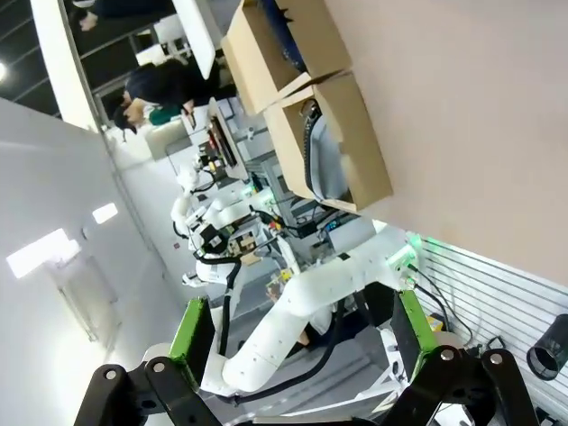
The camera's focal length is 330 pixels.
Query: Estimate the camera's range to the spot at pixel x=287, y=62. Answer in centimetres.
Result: 67.7 centimetres
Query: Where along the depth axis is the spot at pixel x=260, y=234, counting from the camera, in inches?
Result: 124.7 inches
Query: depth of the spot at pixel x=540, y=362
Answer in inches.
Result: 16.4 inches
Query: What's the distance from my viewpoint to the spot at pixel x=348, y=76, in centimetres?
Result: 54.5 centimetres
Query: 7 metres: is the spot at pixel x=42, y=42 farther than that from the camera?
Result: no
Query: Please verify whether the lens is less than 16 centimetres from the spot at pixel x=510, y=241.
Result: no
